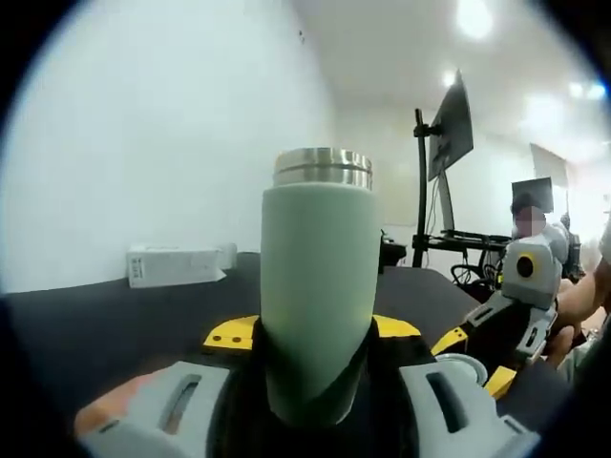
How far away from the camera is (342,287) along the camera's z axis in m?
0.077

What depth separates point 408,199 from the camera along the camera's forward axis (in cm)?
217.3

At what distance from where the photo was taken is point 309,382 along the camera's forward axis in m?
0.077

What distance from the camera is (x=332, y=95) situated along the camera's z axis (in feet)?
6.947

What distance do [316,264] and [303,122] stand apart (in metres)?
1.395

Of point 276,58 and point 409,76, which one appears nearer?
point 276,58

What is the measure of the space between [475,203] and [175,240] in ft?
9.508

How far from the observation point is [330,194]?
7.4 cm

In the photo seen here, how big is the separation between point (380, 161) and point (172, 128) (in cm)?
229.2

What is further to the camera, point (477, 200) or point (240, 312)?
point (477, 200)

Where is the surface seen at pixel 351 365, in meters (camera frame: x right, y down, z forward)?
(0.021, 0.068, 0.081)

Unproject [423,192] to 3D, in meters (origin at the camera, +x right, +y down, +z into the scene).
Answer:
(0.507, -0.163, 0.790)

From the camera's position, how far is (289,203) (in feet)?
0.248

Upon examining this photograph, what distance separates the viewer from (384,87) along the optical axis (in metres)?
1.823

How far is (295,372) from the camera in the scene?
0.078 m

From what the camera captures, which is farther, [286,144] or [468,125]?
[286,144]

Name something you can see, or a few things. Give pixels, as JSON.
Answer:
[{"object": "dark desk", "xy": [115, 324]}]

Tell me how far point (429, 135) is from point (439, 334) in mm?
911
